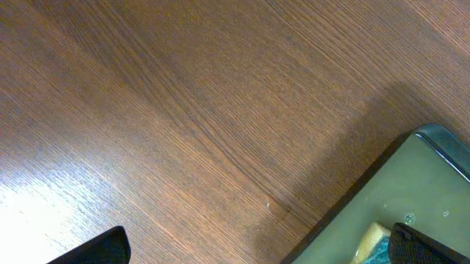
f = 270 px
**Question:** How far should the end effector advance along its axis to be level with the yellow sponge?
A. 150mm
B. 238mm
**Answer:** A

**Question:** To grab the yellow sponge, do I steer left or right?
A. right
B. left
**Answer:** A

